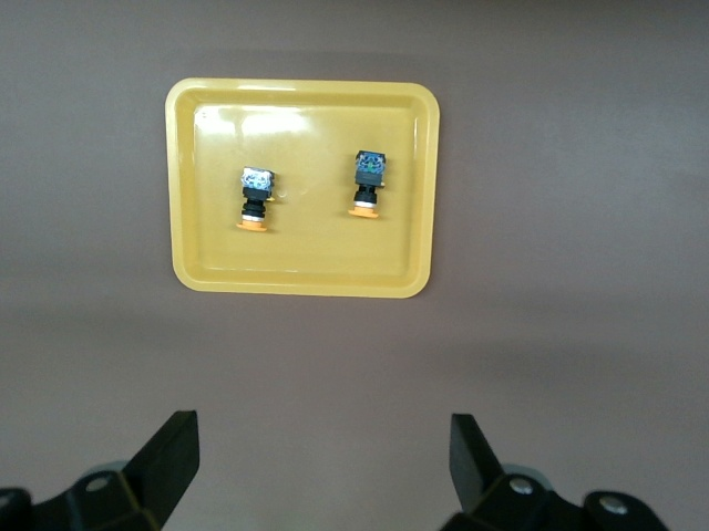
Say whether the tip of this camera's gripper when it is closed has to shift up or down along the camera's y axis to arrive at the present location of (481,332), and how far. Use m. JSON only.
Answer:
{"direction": "down", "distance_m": 0.031}

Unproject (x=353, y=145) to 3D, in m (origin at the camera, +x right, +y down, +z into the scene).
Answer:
(-0.004, -0.157, 0.554)

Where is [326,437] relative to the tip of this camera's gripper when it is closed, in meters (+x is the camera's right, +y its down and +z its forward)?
(-0.035, 0.191, 0.464)

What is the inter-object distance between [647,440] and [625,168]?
1.288ft

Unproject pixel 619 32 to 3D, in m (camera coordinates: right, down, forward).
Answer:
(0.321, -0.287, 0.519)

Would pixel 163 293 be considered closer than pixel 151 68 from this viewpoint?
No

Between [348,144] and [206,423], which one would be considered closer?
[348,144]

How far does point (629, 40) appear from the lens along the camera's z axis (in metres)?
0.520

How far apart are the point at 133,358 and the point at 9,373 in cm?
18.9

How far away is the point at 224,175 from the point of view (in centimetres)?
56.4

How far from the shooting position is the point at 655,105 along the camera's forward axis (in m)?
0.533

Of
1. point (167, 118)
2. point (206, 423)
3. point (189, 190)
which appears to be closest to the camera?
point (167, 118)

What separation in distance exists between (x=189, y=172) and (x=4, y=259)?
295mm

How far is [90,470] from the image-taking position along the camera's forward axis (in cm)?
64.9

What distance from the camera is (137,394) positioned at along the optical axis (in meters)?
0.624

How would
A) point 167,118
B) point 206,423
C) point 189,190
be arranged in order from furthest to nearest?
point 206,423, point 189,190, point 167,118

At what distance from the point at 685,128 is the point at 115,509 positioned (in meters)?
0.683

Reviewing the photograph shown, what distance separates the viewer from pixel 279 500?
65.0cm

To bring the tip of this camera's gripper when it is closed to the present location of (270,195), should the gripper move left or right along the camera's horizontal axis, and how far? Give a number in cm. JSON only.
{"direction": "left", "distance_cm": 9.9}

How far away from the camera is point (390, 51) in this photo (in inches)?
20.90

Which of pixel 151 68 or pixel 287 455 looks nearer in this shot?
pixel 151 68

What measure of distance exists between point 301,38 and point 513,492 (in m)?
0.557

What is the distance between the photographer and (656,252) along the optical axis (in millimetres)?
566

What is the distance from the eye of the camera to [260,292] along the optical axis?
1.851 ft

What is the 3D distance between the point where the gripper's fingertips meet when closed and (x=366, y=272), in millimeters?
424

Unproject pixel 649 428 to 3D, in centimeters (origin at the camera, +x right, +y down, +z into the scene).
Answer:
(42.1, 23.3, 61.2)

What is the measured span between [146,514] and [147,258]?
0.554 meters
